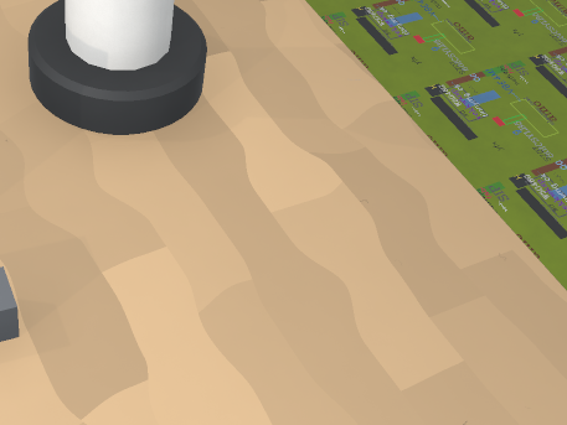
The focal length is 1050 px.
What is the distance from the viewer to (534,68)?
7.625ft

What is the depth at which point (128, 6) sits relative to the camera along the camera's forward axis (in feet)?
1.956

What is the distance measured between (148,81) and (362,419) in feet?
0.790

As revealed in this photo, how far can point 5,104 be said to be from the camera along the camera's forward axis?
0.644 metres

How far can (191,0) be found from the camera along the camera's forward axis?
2.446 ft

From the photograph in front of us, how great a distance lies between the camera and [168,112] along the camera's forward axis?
2.094 ft

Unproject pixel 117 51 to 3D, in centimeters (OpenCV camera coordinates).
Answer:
(-9.8, -9.5, 61.8)

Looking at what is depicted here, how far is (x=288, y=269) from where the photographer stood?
0.587 m

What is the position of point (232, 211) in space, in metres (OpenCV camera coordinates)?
(-0.030, -0.001, 0.611)

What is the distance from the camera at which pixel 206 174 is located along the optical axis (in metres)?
0.629

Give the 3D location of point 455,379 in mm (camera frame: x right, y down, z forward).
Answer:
(91, 88, 552)

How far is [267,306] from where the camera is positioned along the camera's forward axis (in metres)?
0.566

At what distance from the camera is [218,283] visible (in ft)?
1.878
